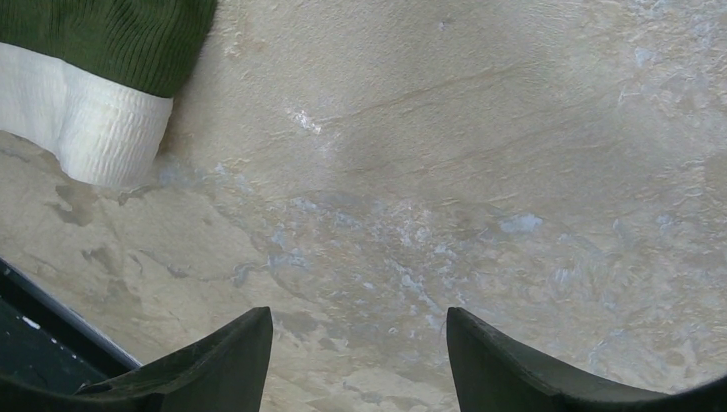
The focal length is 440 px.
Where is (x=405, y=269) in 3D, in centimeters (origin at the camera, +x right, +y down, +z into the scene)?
(1.8, 2.8, 18.9)

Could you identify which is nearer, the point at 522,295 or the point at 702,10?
the point at 702,10

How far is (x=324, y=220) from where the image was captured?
0.186 meters

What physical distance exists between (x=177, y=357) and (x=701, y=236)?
0.181 meters

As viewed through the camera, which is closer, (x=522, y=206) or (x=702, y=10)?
(x=702, y=10)

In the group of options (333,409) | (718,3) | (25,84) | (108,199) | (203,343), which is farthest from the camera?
(333,409)

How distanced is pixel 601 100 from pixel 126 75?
0.526 feet

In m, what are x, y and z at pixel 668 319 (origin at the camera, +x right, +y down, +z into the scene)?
(0.126, 0.047, 0.177)

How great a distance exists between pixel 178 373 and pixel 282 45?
0.119m

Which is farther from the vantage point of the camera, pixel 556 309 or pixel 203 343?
pixel 556 309

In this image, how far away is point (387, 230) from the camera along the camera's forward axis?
18.3 centimetres

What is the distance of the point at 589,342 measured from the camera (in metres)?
0.188

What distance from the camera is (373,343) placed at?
21.0cm

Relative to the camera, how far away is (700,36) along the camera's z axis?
0.135 meters

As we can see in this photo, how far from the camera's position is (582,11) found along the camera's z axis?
5.43 inches

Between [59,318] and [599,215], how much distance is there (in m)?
0.279

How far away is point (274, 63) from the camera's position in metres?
0.162

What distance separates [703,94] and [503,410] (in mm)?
126

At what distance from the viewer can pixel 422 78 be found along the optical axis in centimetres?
15.5

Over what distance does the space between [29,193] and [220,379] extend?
18.0 centimetres

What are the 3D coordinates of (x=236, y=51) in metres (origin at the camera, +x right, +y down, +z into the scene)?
(-0.048, -0.058, 0.162)

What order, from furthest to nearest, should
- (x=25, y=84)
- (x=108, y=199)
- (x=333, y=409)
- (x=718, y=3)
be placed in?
(x=333, y=409) → (x=108, y=199) → (x=25, y=84) → (x=718, y=3)

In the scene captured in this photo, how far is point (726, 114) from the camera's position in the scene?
14.3 centimetres
